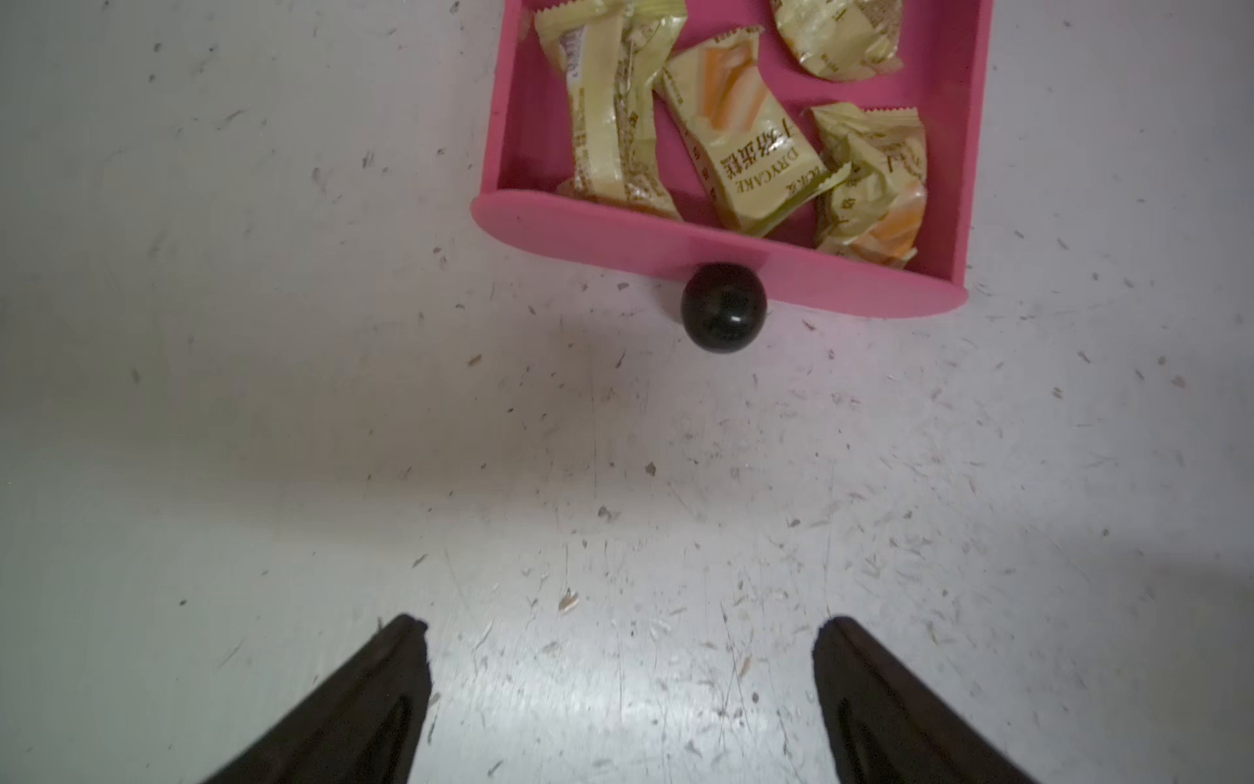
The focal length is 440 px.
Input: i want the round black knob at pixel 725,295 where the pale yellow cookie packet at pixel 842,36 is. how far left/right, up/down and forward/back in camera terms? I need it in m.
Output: 0.048 metres right, 0.095 metres up and 0.016 metres forward
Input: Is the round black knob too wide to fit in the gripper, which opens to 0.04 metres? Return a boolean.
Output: False
